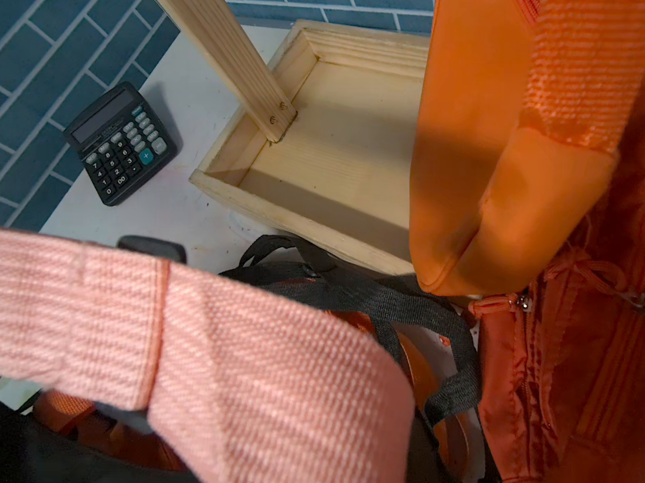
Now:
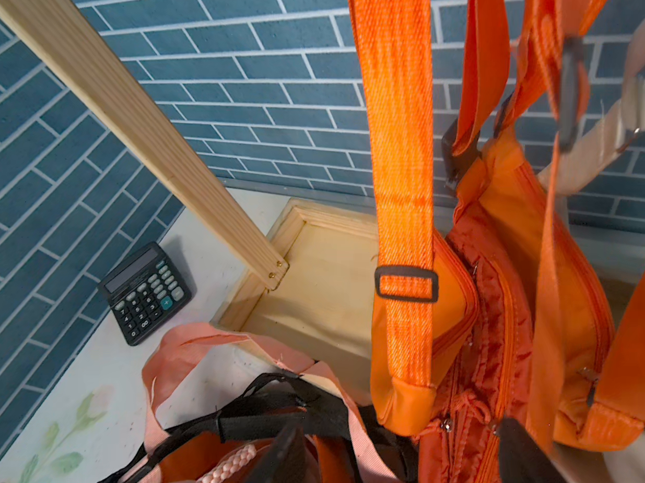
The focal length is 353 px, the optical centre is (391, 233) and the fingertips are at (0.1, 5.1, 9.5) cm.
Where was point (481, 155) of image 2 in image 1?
out of view
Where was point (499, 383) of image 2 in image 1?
[640, 233]
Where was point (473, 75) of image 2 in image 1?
out of view
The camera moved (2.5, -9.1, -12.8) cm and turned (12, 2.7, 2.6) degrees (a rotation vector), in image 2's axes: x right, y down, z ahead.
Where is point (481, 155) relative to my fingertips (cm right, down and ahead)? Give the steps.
Match in image 1: out of view, so can't triangulate
Estimated depth ≈ 29.2 cm
Right of the camera ≈ 7.4 cm
Down from the camera ≈ -6.1 cm
From the fingertips = (right, down, depth) − fingertips = (7.4, -6.1, 29.2) − (0.1, 5.1, 9.5) = (7.3, -11.2, 19.7) cm
Would the fingertips close on that exact spot? no
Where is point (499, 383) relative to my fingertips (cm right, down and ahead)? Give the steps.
Match in image 1: (640, 233)
Lens distortion: small
With the camera's turn undone = (640, 233) rotated by (-12, -2.7, -2.6) degrees = (622, 296)
Parallax in x = 622 − 499 = 123 px
Pixels from centre = 622 − 391 = 231 px
Depth = (focal length × move right − pixels from centre × move ahead) ÷ parallax = (353 × 2.5 − 231 × (-12.8)) ÷ 123 = (882.5 − (-2956.8)) ÷ 123 = 3839.3 ÷ 123 = 31.2 cm
Right of the camera ≈ 9.5 cm
Down from the camera ≈ 12.4 cm
From the fingertips = (right, down, depth) − fingertips = (9.5, 12.4, 31.2) − (0.1, 5.1, 9.5) = (9.4, 7.3, 21.7) cm
Would the fingertips close on that exact spot? no
